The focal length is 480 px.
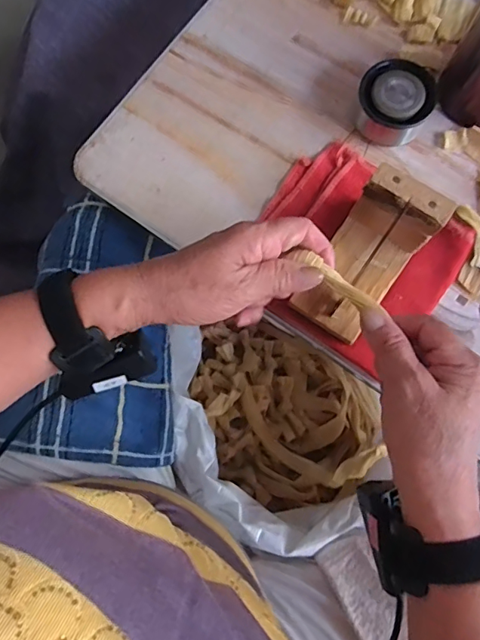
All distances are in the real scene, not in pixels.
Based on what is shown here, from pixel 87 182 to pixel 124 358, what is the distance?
0.186 m

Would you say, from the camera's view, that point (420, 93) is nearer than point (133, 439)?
Yes

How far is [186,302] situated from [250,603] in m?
0.184

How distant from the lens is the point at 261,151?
0.433m

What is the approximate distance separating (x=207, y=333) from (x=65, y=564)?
1.665 feet

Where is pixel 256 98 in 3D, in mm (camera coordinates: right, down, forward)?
(15, -209, 448)

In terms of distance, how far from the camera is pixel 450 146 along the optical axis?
0.433 meters

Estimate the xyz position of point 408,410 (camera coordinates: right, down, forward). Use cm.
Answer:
(9.6, 5.2, 27.6)

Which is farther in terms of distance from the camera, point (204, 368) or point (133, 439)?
point (204, 368)

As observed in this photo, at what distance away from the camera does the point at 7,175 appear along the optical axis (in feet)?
2.528

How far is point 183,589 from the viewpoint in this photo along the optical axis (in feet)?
0.825

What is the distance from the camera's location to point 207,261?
299mm

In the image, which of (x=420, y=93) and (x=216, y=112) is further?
(x=216, y=112)

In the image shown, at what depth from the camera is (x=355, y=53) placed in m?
0.455

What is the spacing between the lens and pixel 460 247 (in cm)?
39.8

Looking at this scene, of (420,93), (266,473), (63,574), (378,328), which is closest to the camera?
(63,574)

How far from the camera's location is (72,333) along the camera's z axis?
0.974ft

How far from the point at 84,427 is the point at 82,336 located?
0.165m

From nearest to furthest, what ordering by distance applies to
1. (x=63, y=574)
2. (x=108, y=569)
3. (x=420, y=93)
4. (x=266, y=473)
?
(x=63, y=574), (x=108, y=569), (x=420, y=93), (x=266, y=473)

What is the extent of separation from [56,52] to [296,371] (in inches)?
22.98

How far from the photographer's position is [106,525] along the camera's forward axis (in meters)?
0.258

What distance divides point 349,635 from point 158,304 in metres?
0.326

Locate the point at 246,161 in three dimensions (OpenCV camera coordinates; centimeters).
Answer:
(0.6, -14.3, 43.1)
